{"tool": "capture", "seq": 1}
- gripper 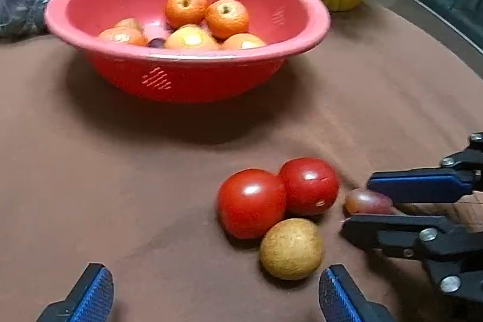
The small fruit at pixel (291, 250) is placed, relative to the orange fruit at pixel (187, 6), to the right in this shot.
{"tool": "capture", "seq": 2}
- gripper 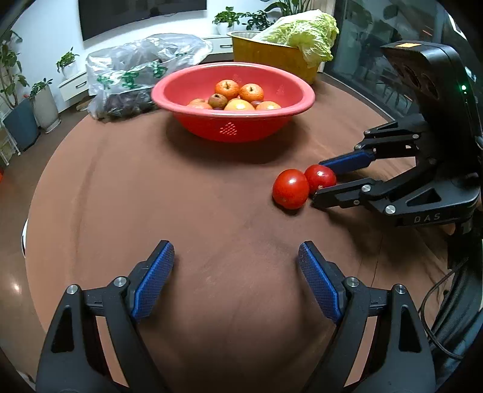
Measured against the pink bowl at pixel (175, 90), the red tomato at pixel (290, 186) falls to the right in the image.
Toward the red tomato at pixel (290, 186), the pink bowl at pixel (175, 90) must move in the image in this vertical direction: down.
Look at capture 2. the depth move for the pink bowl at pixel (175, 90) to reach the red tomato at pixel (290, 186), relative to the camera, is closer
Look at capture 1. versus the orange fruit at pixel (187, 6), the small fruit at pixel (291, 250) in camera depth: closer
